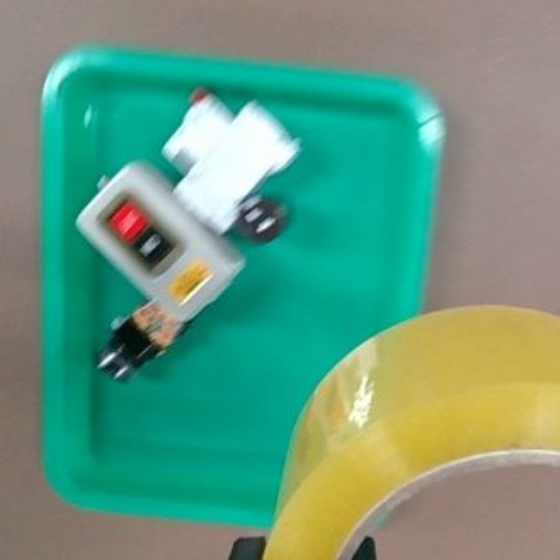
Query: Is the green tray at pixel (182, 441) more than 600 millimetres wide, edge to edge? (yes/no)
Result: No
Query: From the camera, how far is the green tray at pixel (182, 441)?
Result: 51 centimetres
